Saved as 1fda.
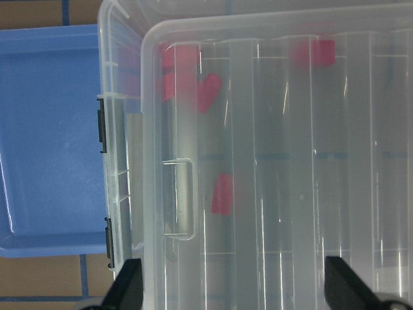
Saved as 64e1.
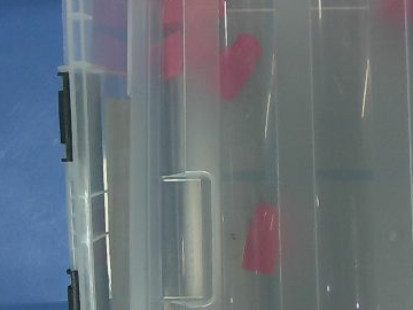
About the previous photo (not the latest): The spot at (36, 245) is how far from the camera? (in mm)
467 millimeters
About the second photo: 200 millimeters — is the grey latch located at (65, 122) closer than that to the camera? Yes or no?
no
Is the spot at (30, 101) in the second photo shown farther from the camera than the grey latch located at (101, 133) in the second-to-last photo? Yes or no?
yes
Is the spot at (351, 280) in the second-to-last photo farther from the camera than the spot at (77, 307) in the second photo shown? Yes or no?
no
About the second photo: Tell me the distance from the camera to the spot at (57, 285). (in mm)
500 millimeters
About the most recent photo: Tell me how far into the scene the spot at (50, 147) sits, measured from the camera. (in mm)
488 millimeters
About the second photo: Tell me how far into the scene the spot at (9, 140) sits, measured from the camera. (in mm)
490 millimeters
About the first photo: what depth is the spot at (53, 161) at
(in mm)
460 millimeters
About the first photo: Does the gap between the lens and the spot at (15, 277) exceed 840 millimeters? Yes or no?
no
